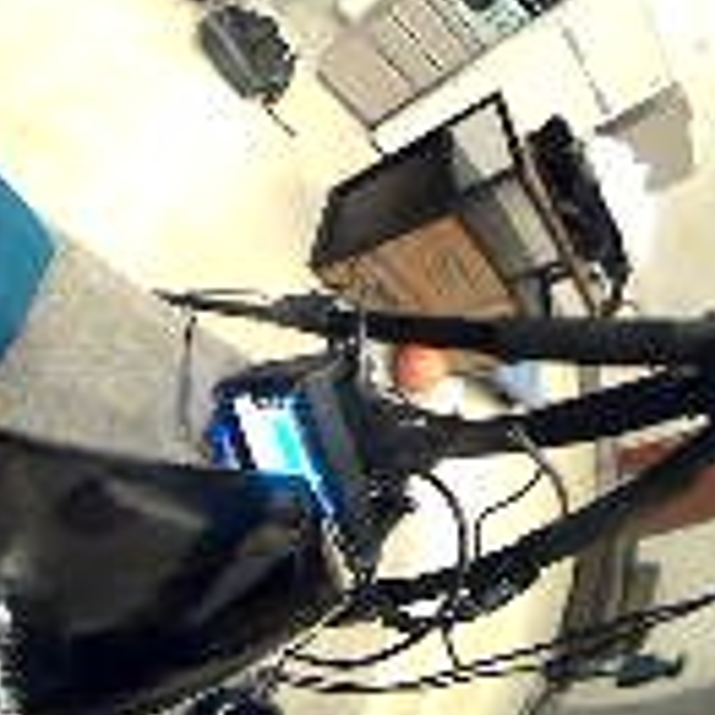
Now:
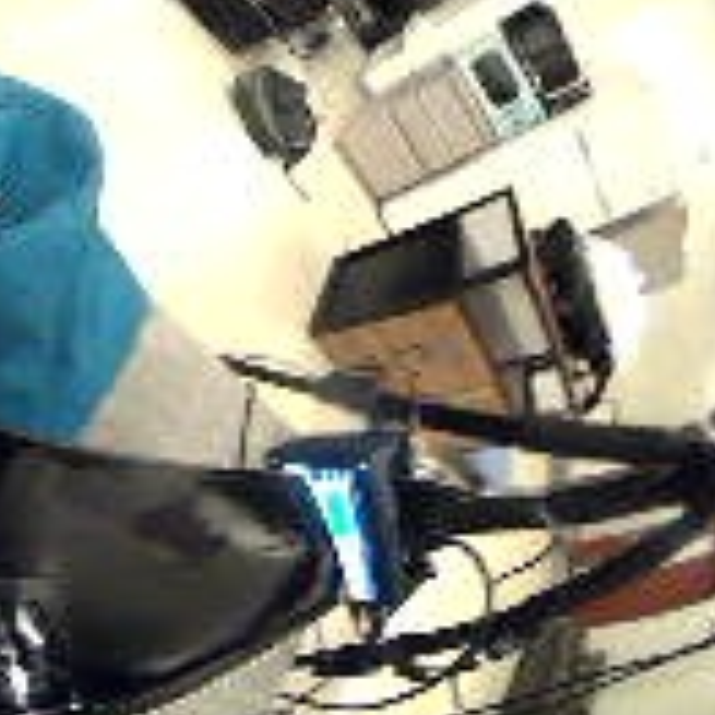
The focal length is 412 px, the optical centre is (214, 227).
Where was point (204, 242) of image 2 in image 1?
[188, 191]
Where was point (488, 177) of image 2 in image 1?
[476, 86]
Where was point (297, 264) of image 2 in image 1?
[290, 200]
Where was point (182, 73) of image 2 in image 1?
[145, 27]
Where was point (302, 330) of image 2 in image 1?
[304, 266]
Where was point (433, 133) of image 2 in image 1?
[416, 49]
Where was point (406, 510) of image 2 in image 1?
[366, 438]
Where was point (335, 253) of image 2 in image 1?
[329, 184]
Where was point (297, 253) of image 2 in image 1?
[289, 189]
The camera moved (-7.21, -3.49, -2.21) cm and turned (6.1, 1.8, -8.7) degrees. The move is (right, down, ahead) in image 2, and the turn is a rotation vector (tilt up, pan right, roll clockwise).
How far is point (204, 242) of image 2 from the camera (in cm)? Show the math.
Match in image 1: (188, 191)
Lens distortion: small
With the camera's turn undone = (188, 191) rotated by (-6.1, -1.8, 8.7) degrees = (178, 230)
Disparity in x = 178 − 204 = -26 px
Pixels from centre = 178 − 214 = -36 px
Depth = (focal length × move right − pixels from centre × move ahead) / disparity = (412 × (-7.21) − (-36) × (-2.21)) / (-26) = (-2970.52 − 79.56) / (-26) = -3050.08 / (-26) = 117.3 cm
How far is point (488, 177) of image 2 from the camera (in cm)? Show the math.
Match in image 1: (476, 86)
Lens distortion: too large to triangulate
Depth by eye ≈ 155.8 cm
